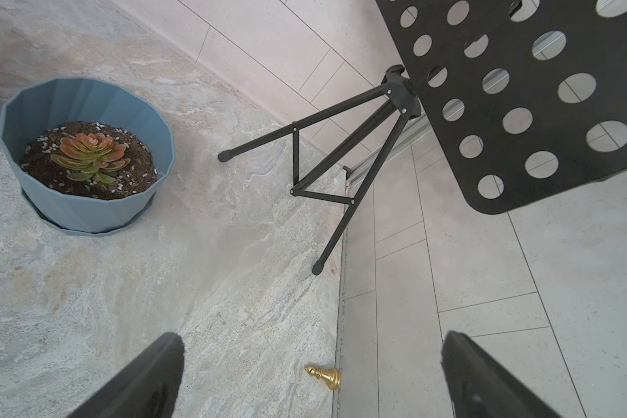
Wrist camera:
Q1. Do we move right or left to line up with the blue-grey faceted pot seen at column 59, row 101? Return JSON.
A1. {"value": "left"}

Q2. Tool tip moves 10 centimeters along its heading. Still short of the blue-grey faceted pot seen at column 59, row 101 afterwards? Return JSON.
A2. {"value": true}

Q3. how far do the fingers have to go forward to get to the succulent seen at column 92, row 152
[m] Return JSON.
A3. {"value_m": 0.214}

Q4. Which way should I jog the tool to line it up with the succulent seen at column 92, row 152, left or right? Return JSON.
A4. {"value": "left"}

